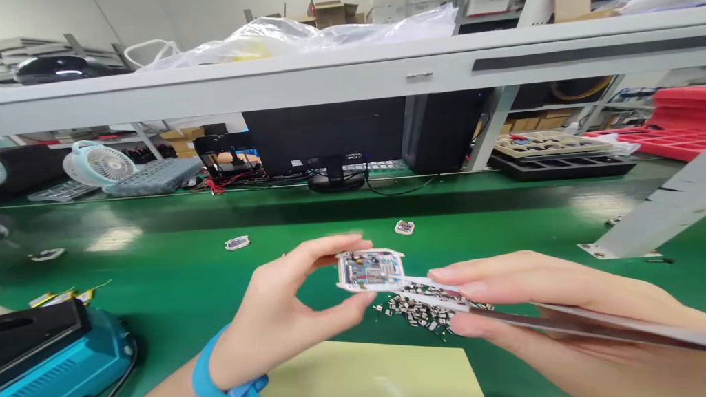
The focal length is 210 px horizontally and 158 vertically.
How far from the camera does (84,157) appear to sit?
0.629m

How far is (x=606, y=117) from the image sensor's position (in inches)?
103.08

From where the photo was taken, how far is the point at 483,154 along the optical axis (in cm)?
72.2

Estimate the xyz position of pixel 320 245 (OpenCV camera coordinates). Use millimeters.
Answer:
(-22, 40, 138)

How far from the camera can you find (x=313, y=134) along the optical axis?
0.617m

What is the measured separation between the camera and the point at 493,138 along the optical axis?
67.5cm

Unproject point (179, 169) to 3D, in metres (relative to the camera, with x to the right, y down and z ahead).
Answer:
(-0.728, -0.162, 0.802)

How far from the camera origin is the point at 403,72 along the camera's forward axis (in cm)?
20.6

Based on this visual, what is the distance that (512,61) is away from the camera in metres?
0.214

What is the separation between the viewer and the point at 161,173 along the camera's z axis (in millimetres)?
776

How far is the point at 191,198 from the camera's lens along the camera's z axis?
30.15 inches

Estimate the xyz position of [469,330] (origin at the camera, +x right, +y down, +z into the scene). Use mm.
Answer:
(48, 75, 100)
